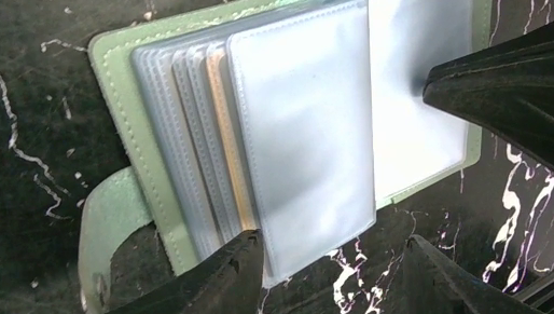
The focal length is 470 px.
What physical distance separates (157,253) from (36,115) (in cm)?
6.0

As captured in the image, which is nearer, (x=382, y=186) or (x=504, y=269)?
(x=382, y=186)

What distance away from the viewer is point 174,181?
152 millimetres

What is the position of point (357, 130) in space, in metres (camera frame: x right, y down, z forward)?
(0.030, -0.010, 0.171)

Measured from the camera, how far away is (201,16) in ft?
0.48

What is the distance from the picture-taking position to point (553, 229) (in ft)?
1.13

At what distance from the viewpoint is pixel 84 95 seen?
13.8 cm

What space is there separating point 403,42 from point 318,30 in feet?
0.18

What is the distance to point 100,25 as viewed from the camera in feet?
0.44

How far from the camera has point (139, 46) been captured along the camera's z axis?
5.45 inches

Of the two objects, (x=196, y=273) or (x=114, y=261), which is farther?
(x=114, y=261)

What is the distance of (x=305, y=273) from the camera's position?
0.21 metres

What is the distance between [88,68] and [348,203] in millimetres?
101

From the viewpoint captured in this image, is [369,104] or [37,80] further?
[369,104]

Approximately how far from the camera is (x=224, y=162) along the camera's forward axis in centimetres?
14.7

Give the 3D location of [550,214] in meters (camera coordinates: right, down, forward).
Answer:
(0.208, 0.043, 0.330)

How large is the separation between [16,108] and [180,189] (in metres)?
0.05

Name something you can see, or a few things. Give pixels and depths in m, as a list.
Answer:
- tan card (227, 138): 0.144 m
